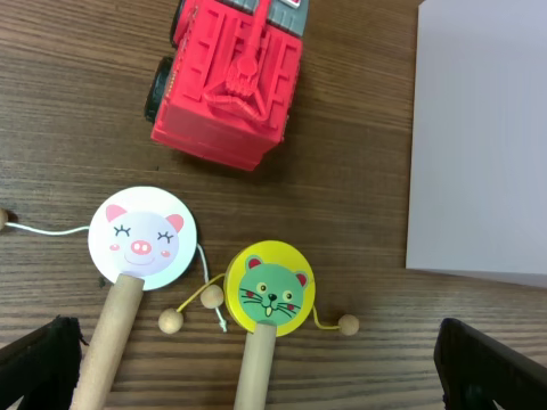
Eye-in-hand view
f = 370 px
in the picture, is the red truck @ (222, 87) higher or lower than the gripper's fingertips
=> higher
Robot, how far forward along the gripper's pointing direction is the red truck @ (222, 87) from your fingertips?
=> 2.7in
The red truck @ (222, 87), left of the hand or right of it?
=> left
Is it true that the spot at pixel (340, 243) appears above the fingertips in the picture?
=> yes
